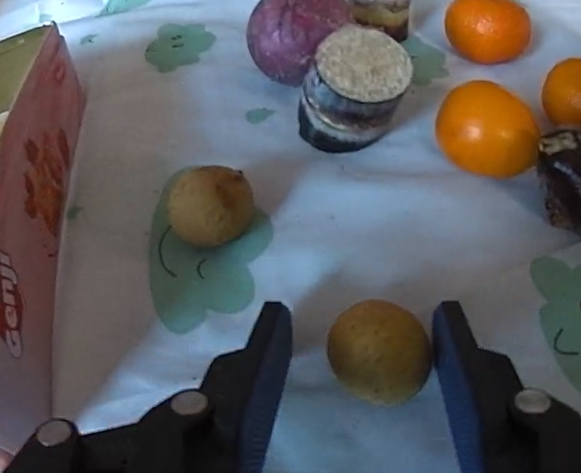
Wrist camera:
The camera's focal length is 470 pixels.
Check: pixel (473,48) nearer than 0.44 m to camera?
yes
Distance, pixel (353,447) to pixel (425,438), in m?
0.02 m
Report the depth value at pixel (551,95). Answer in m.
0.17 m
